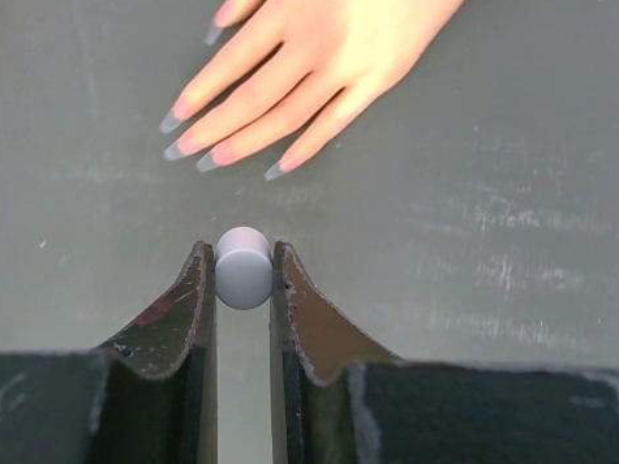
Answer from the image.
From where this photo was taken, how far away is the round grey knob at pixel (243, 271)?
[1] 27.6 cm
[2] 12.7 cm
[2]
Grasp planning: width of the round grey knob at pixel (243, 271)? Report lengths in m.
0.014 m.
